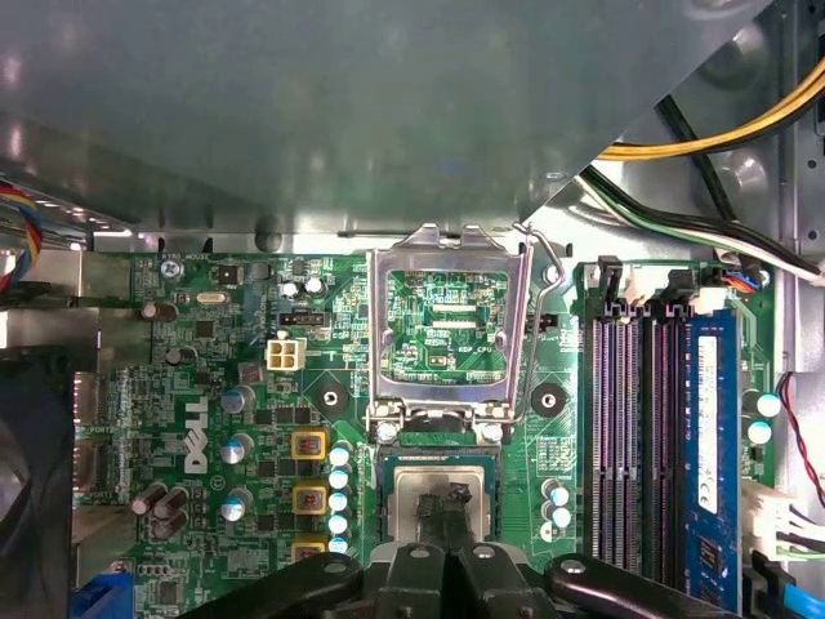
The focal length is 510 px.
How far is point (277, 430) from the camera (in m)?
0.177
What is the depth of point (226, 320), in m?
0.177
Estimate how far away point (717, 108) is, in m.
0.191
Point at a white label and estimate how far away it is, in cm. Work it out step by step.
Pixel: (709, 357)
Edges: (707, 337), (707, 510)
Apparent size = 510 - 337 = 173 px
Actual size ≈ 5.3 cm
Depth = focal length * actual size / apparent size = 510 * 5.3 / 173 = 15.6 cm
